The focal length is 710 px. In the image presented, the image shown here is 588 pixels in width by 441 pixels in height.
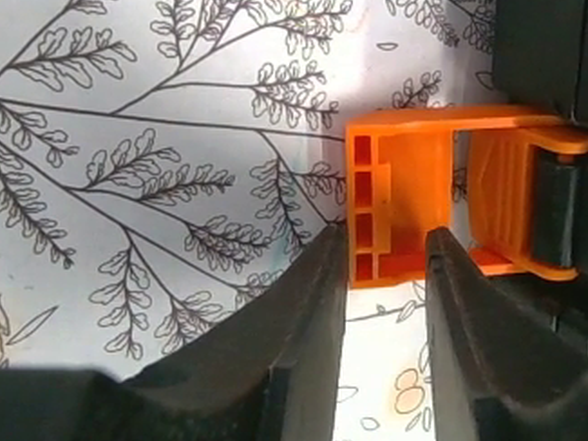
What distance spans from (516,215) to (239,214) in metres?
0.057

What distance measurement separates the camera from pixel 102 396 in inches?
1.42

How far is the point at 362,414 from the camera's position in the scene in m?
0.175

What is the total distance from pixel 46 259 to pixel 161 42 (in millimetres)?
42

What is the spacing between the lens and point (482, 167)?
0.500ft

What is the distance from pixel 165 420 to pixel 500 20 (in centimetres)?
12.1

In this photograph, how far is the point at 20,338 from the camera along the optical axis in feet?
0.427

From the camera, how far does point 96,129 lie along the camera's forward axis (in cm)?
12.2

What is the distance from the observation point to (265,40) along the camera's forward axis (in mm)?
129

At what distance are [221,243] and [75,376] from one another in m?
0.104

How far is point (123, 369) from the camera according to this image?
5.56 inches

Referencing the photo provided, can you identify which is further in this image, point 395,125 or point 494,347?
point 395,125

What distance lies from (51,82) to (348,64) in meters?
0.055

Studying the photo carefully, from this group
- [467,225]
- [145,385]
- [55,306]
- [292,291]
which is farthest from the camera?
[467,225]

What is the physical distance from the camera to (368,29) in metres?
0.138

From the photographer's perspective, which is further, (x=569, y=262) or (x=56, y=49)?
(x=569, y=262)

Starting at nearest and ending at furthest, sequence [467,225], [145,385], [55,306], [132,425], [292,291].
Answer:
[132,425]
[145,385]
[292,291]
[55,306]
[467,225]

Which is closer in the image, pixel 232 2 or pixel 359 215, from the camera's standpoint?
pixel 232 2

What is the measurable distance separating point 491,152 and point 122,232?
76 millimetres

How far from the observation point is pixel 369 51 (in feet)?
0.459

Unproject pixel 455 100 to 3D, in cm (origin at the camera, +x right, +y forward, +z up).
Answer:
(3.6, 15.4, 2.7)

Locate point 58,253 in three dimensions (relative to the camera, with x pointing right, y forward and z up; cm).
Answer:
(-3.9, 12.8, -0.5)

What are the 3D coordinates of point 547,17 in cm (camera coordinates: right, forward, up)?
(4.8, 12.6, 3.9)
